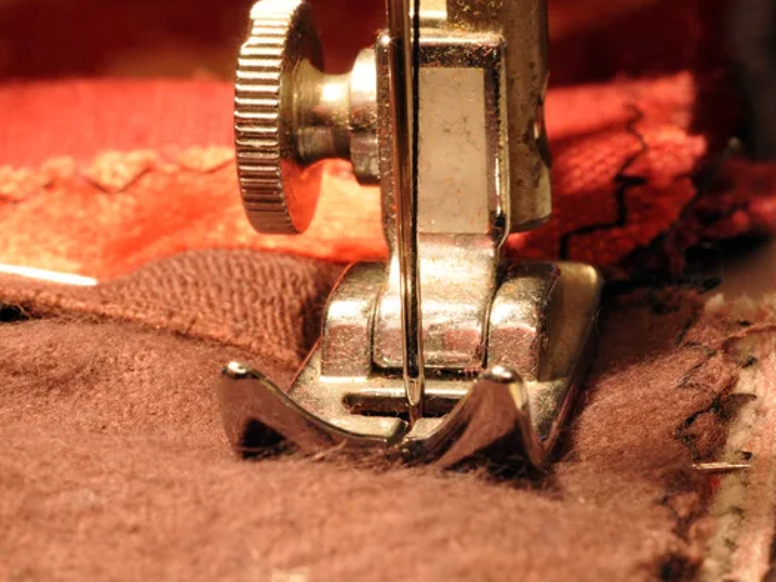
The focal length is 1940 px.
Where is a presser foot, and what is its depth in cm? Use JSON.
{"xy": [453, 397], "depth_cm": 12.1}
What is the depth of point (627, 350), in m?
0.135
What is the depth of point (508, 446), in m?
0.111
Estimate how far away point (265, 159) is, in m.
0.127
